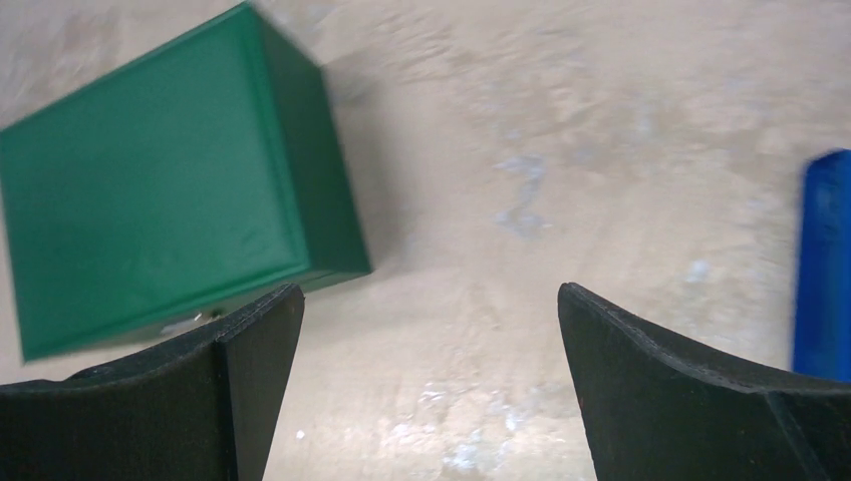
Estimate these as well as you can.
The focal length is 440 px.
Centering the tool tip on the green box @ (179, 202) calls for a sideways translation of fifteen centimetres to the left.
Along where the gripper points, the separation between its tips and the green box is ten centimetres.
